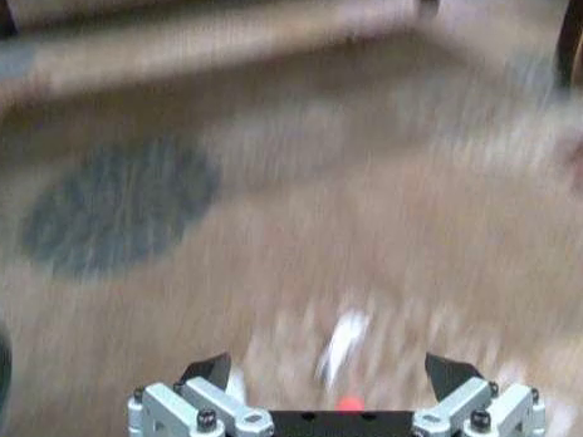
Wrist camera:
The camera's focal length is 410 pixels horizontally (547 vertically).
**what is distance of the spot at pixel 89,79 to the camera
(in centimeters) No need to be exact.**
112 cm

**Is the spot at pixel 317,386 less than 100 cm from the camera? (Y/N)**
Y

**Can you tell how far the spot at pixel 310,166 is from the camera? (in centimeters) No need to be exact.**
73 cm

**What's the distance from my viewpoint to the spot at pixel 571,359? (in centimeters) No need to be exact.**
44 cm

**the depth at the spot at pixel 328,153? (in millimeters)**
751 mm

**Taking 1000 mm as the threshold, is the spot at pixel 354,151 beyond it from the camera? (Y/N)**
N

